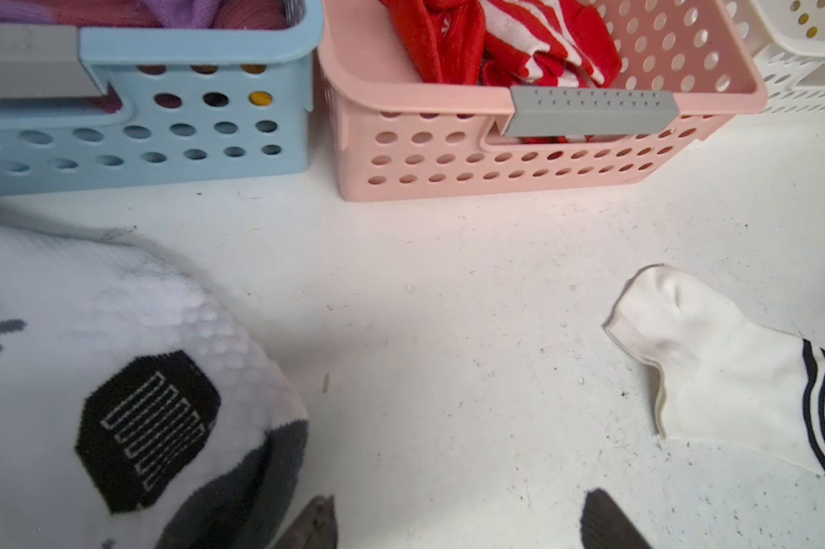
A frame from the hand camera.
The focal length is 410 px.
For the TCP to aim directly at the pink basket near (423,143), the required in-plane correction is 0.013 m to the left and 0.058 m up.
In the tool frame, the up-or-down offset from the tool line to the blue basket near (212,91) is 0.078 m up.
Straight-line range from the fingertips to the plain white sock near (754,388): 0.229 m.
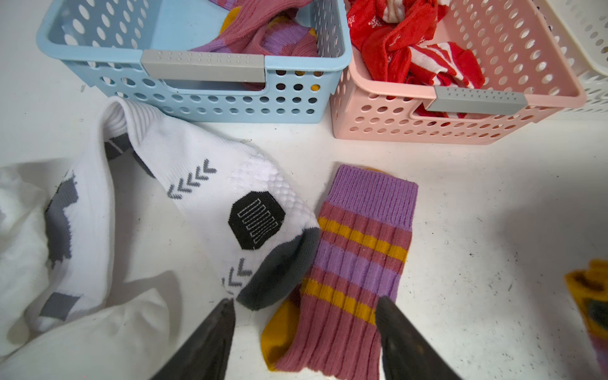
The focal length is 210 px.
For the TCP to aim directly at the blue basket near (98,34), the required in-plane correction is 0.169 m to the left and 0.113 m up.
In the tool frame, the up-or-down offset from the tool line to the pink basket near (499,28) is 0.130 m up.
